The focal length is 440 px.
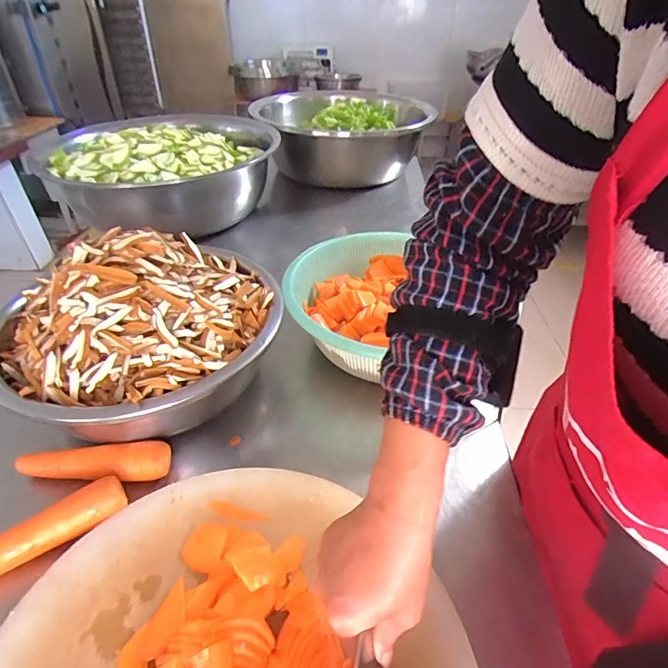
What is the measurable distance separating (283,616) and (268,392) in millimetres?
303

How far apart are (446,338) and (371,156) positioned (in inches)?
42.51

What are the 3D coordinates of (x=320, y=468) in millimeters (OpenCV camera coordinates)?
(-16, 167, 550)

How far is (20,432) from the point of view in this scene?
58.1cm

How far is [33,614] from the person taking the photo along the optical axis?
0.392 meters

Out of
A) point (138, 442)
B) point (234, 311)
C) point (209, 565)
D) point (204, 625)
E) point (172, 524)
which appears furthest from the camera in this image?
point (234, 311)

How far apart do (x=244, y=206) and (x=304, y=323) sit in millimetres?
577

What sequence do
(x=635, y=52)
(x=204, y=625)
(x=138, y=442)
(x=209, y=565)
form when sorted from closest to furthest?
1. (x=635, y=52)
2. (x=204, y=625)
3. (x=209, y=565)
4. (x=138, y=442)

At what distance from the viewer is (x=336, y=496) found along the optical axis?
47.9 cm

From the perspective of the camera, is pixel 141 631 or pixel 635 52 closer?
pixel 635 52

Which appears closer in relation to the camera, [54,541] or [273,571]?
[273,571]

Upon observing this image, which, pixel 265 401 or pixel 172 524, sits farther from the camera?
pixel 265 401

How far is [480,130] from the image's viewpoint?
0.909ft

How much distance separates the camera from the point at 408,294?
1.068ft

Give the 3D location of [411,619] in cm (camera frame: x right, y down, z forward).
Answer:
(5.3, 19.6, 30.3)

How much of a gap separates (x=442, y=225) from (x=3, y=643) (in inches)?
19.44

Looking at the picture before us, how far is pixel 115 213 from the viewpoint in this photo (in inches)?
35.01

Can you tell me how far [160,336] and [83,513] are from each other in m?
0.202

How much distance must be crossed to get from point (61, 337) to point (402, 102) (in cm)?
131.9

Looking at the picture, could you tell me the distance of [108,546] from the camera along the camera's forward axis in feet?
1.466

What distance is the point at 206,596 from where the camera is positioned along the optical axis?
395 mm

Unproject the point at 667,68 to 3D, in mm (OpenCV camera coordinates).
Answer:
(129, -103, 171)

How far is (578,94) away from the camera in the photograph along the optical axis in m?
0.220
